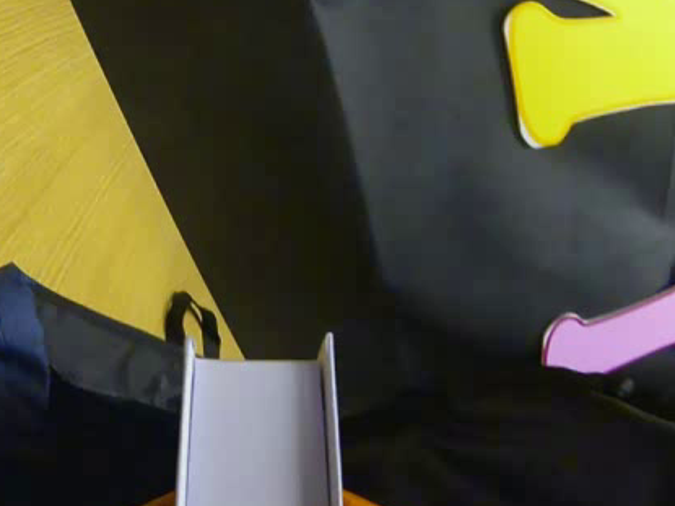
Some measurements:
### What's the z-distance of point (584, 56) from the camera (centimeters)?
around 42.9 centimeters

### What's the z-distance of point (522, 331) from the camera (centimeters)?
around 62.1 centimeters

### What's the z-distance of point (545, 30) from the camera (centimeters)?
around 41.2 centimeters

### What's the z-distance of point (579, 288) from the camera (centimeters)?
around 58.7 centimeters

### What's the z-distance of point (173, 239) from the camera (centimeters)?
around 48.9 centimeters

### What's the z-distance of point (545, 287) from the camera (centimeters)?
around 58.0 centimeters

